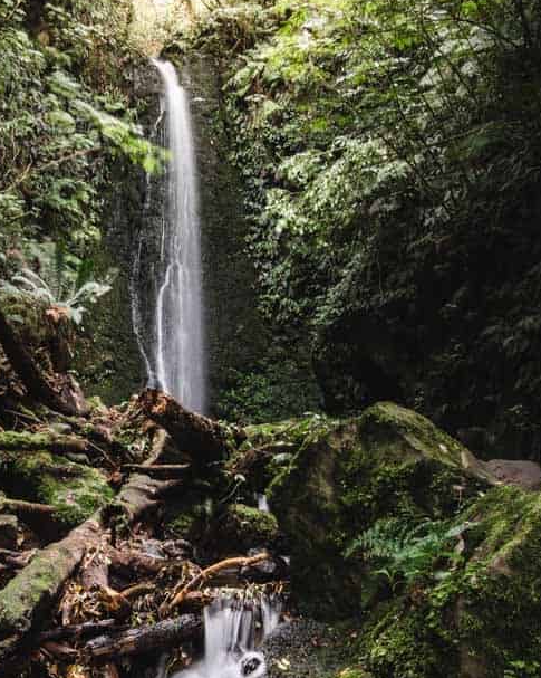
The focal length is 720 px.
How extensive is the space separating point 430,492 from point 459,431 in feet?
8.99

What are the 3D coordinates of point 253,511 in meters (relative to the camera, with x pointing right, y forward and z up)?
(-0.17, 6.15, -1.43)

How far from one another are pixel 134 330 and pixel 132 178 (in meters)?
2.82

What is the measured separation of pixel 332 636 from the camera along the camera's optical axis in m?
4.58

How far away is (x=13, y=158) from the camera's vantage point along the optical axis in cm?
901

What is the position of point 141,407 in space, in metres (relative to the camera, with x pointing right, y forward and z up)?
(-1.22, 6.62, -0.62)

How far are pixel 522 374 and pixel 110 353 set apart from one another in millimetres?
6327

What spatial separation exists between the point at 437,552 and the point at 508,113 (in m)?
4.75

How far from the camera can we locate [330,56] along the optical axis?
8.91 meters

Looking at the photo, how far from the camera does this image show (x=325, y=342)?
31.6 feet

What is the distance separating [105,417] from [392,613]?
4.73 m

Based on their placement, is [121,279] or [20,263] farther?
[121,279]

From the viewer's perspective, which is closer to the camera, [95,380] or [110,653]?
[110,653]

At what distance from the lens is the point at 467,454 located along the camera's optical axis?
17.0 ft

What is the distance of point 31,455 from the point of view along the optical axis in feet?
19.0

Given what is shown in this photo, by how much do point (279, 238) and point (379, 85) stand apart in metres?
5.50

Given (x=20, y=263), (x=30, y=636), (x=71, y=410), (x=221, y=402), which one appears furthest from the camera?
(x=221, y=402)

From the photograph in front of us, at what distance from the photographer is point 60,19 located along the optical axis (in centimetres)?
1084

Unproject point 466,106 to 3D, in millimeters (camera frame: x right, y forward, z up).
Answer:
(1984, 7496, 2403)

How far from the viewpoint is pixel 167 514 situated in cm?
624

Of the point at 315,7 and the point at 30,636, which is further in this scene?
the point at 315,7

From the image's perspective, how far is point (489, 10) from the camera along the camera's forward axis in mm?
6342

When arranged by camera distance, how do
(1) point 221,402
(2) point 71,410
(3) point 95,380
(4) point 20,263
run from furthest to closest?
1. (1) point 221,402
2. (3) point 95,380
3. (4) point 20,263
4. (2) point 71,410
